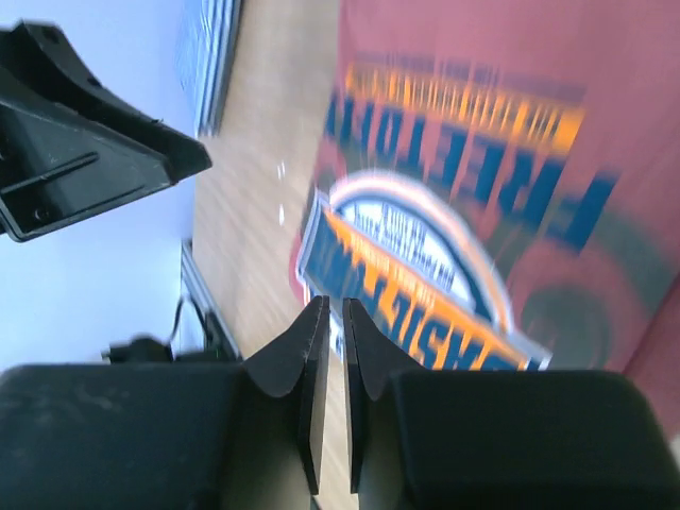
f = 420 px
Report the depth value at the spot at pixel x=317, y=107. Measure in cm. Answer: roughly 32.6 cm
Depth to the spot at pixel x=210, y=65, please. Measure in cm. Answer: roughly 48.4 cm
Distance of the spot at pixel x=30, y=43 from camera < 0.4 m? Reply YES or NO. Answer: YES
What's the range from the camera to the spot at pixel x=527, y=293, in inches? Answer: roughly 6.0 in
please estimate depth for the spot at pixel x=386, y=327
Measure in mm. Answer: roughly 226 mm
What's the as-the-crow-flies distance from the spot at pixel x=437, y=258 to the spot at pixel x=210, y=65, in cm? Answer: roughly 41.9 cm
